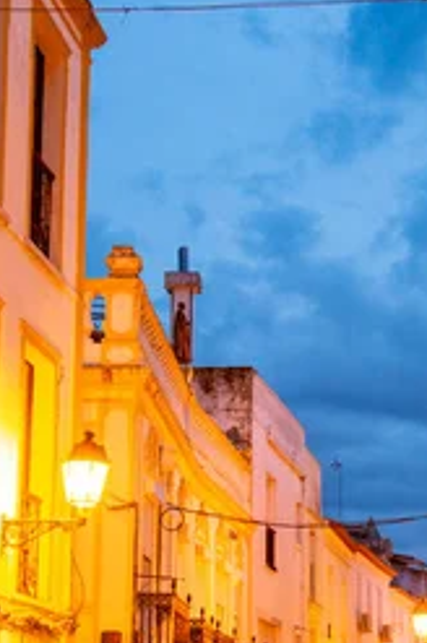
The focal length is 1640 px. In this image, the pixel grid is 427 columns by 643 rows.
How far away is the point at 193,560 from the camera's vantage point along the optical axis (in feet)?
89.8

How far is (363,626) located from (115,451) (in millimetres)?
33023

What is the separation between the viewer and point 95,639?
66.7 feet

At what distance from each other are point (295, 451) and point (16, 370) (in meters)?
27.0

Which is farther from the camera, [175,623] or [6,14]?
[175,623]

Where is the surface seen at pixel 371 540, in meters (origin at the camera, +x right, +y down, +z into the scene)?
(6.15, 8.55, 63.62)

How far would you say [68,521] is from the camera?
14920 millimetres

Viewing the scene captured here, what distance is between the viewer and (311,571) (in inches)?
1679

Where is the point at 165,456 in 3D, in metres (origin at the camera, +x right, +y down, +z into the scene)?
(-0.71, 2.01, 24.38)

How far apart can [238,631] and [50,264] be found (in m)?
17.4

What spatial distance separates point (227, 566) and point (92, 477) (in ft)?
56.1

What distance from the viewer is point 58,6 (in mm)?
17039

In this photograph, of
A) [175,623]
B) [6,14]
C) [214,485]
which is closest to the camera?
[6,14]

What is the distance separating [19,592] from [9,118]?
4309 mm

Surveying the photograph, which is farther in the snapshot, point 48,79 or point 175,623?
point 175,623

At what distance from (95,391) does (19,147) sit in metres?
6.11

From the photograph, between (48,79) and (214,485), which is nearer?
(48,79)

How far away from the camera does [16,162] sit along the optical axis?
611 inches

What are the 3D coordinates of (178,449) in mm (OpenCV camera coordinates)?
(-536, 1947, 25045)

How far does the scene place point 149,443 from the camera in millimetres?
22730

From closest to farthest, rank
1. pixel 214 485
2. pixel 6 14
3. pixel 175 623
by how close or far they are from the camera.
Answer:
pixel 6 14
pixel 175 623
pixel 214 485

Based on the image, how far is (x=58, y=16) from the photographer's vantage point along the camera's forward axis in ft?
56.8

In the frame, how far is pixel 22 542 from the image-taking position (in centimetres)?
1467
